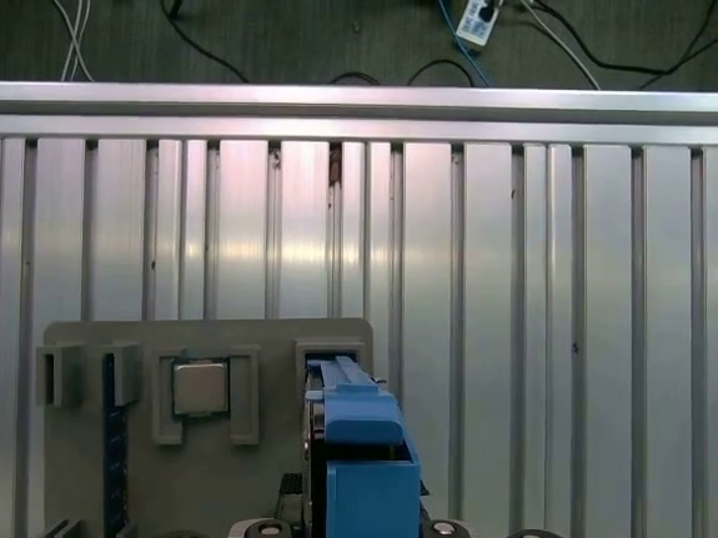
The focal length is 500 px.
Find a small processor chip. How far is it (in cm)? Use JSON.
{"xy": [201, 388], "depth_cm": 30.2}
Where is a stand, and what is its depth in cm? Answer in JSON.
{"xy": [81, 343], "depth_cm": 31.0}
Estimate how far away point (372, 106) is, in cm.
32.4
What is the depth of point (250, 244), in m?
0.323
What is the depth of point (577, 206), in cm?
32.7
